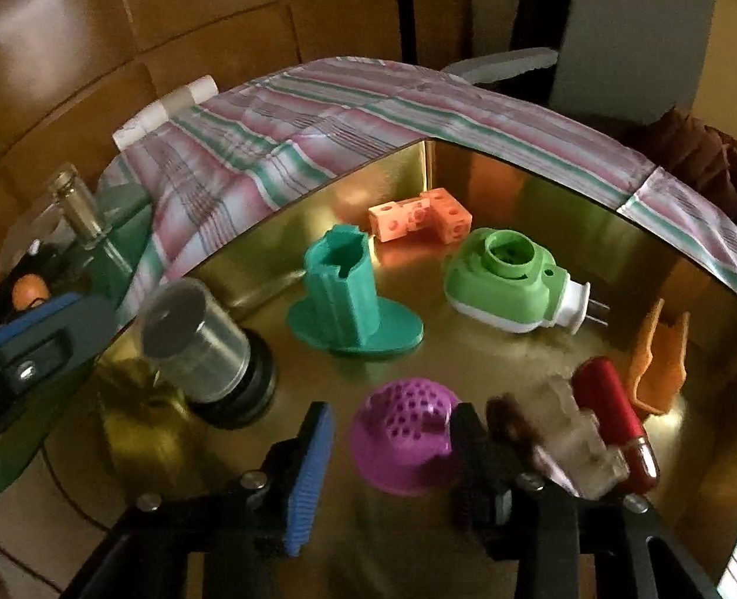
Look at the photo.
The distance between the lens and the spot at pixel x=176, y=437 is one hundred seventy-seven millimetres.
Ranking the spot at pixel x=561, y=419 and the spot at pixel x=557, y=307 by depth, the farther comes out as the spot at pixel x=557, y=307.
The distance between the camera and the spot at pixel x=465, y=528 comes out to one hundred thirty millimetres.
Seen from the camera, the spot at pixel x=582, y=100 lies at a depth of seven hundred three millimetres.
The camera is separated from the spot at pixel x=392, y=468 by one hundred forty-nine millimetres.
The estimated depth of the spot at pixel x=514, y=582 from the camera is one hundred nine millimetres.
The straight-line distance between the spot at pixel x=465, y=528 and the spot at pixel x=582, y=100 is nine hundred eighty millimetres.
